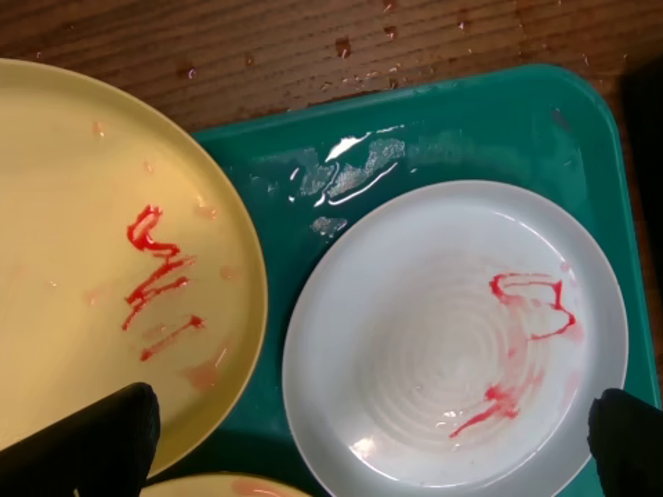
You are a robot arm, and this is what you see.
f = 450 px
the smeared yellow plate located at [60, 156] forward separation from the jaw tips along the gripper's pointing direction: 11.3 cm
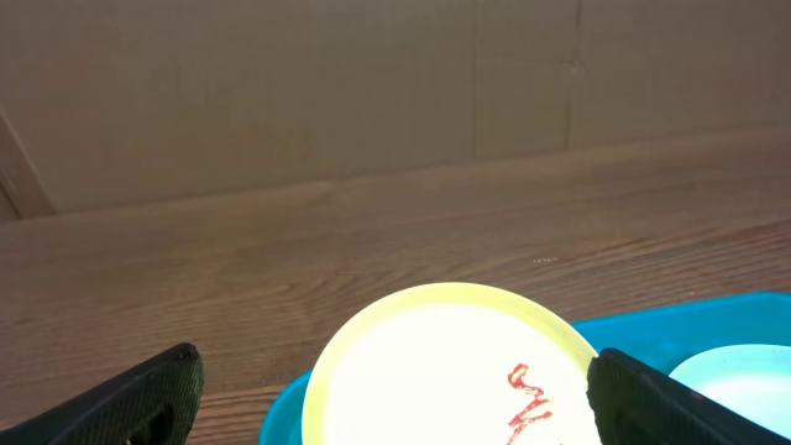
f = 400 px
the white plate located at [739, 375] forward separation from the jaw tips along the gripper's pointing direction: 11.3 cm
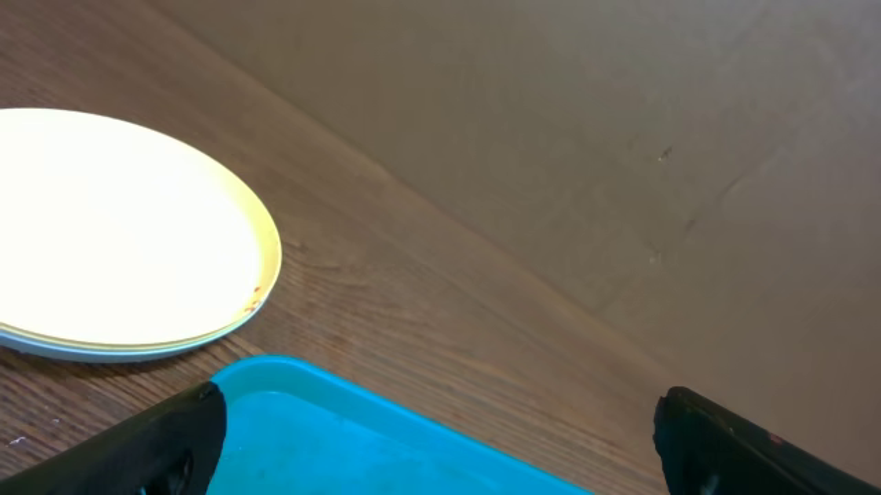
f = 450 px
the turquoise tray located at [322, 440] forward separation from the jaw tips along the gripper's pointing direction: 11.1 cm
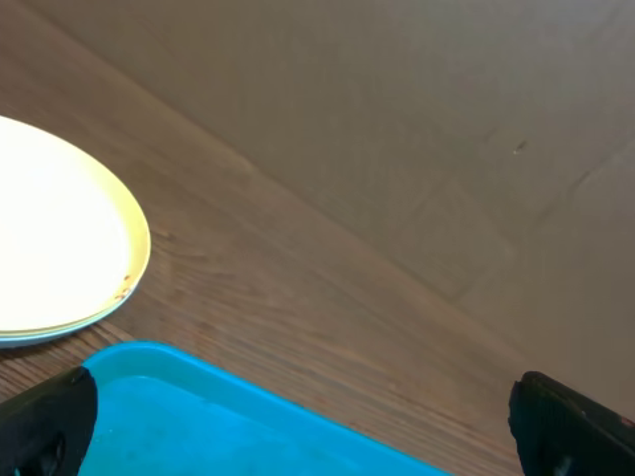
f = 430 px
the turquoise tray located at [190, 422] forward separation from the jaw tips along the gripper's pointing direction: 11.2 cm
